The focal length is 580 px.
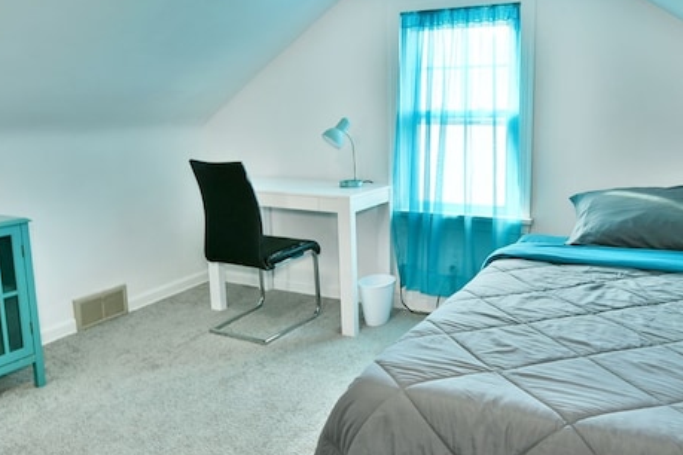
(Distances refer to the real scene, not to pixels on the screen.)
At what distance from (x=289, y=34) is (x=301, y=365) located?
201 cm

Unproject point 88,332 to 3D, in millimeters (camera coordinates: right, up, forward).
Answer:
(-1425, -591, 3433)

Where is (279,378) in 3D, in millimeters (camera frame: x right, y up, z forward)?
(-289, -711, 2796)

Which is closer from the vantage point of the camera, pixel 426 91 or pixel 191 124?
pixel 426 91

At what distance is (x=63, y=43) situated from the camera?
2608 millimetres

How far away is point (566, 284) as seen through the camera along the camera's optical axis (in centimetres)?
203

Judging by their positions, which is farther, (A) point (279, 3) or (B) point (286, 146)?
(B) point (286, 146)

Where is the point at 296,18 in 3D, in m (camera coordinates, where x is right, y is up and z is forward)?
(-0.26, 1.25, 3.45)

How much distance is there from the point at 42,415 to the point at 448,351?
74.2 inches

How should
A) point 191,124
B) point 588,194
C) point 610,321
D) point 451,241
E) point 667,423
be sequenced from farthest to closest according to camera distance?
point 191,124
point 451,241
point 588,194
point 610,321
point 667,423

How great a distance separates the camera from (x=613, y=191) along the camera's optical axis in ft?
8.80

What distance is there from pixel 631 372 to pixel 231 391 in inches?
71.5

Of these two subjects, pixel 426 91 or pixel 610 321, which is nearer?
pixel 610 321

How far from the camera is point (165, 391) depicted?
270 centimetres

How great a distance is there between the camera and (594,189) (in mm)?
2982

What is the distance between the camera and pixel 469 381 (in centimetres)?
138

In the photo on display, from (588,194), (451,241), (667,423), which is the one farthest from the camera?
(451,241)

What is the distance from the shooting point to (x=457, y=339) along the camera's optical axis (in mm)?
1614

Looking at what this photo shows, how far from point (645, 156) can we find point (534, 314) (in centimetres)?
158

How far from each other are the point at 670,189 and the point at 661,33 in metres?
0.79

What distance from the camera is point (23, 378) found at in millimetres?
2895

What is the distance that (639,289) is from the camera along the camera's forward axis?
6.38 feet

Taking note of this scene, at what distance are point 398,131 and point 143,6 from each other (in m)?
1.50
